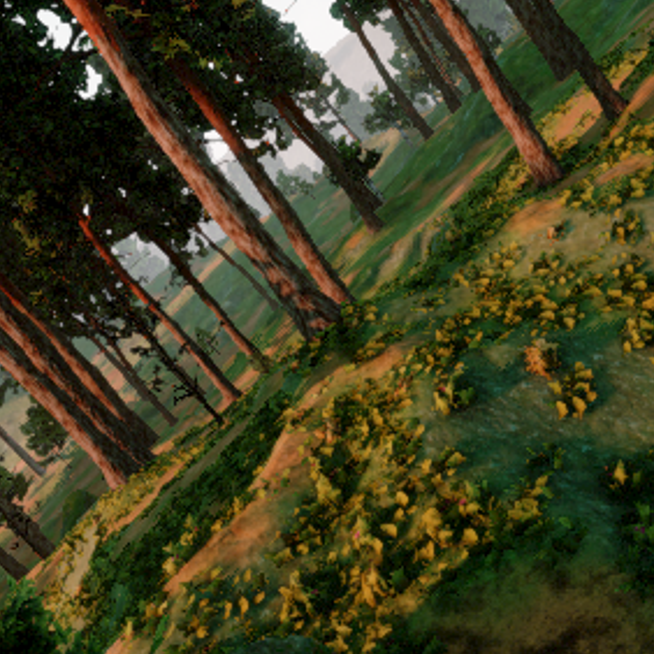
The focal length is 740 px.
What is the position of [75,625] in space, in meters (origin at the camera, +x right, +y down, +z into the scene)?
(-6.59, 7.88, 21.81)

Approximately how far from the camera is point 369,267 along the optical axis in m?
41.8

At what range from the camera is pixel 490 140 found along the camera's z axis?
4579 cm

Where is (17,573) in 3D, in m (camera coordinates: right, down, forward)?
(-22.30, 17.79, 59.82)

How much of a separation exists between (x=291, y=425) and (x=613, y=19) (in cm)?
3843

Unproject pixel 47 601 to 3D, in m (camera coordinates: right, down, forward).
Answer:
(-10.35, 10.23, 30.80)

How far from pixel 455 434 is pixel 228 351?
65311mm

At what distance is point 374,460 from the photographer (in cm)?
1234

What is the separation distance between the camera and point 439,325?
49.8 feet

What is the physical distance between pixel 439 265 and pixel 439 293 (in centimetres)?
102

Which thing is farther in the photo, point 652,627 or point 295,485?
point 295,485

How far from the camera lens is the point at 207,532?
13.5 m

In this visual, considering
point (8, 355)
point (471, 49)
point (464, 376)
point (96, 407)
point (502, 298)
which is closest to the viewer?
point (464, 376)

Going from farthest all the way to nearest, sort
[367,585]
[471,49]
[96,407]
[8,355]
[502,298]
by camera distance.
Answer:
[96,407] > [8,355] > [471,49] > [502,298] > [367,585]

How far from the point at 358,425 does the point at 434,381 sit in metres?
1.60

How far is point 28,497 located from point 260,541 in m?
74.8

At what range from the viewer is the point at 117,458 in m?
26.1

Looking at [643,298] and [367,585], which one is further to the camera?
[643,298]

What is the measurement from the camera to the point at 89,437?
25.7m

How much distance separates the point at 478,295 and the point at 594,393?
4408 millimetres

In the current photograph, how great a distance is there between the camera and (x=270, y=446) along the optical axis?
1512 centimetres

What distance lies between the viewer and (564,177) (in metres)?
23.0

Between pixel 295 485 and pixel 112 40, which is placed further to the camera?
pixel 112 40
